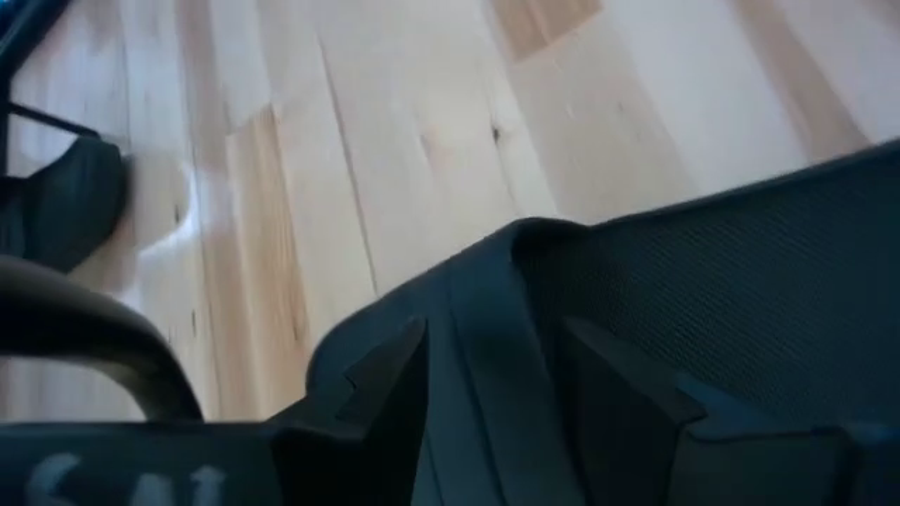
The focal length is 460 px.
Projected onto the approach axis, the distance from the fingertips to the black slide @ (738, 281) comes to 1 centimeter.
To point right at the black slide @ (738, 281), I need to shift 6 centimeters to the right and 1 centimeter up.
